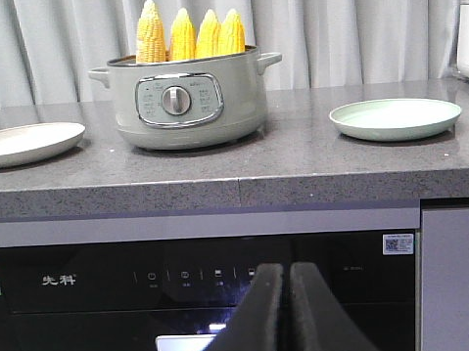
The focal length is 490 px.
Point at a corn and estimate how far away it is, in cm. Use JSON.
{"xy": [149, 37], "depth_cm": 80.1}
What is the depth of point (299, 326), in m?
0.095
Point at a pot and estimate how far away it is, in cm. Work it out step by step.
Pixel: (200, 103)
Endpoints: (184, 61), (191, 147)
Apparent size = √((191 − 184)² + (147 − 61)²) = 86 px
Actual size ≈ 12.2 cm
Distance = focal length × actual size / apparent size = 490 × 12.2 / 86 = 69.5 cm
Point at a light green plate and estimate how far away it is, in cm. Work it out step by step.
Pixel: (382, 119)
Endpoints: (331, 120), (456, 120)
Apparent size = 456 − 331 = 125 px
Actual size ≈ 18.9 cm
Distance = focal length × actual size / apparent size = 490 × 18.9 / 125 = 74.1 cm
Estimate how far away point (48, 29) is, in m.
1.210
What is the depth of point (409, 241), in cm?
64.2
